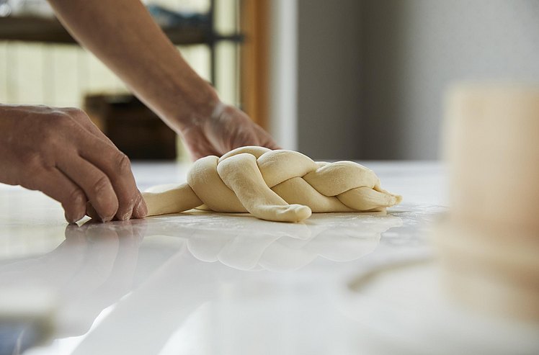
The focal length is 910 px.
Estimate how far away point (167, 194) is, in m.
0.755
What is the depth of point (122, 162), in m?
0.672
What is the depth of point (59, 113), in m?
0.664
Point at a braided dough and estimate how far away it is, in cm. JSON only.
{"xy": [274, 187], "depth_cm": 75.2}
